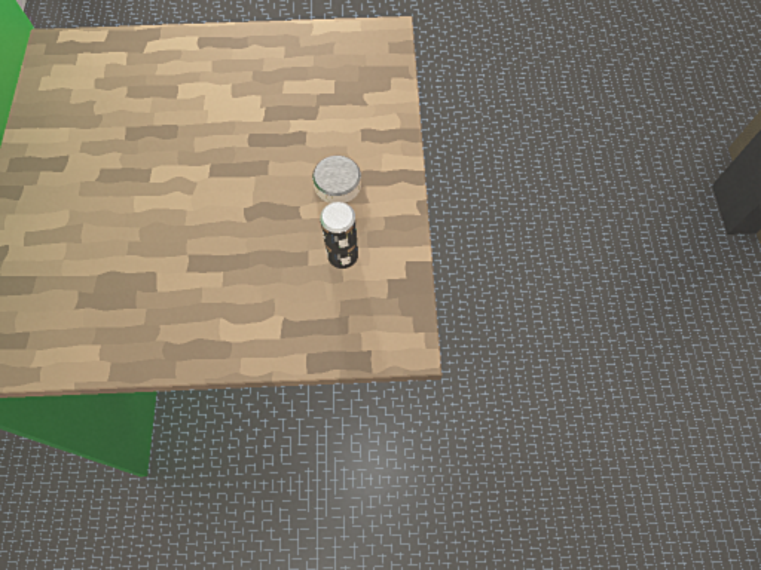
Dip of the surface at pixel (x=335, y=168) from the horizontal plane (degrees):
0 degrees
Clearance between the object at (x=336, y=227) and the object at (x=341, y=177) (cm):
7.4cm
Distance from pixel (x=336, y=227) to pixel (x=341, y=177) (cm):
18.5cm
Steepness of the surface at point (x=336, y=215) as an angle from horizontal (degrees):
0 degrees
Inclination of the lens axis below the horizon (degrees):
66 degrees
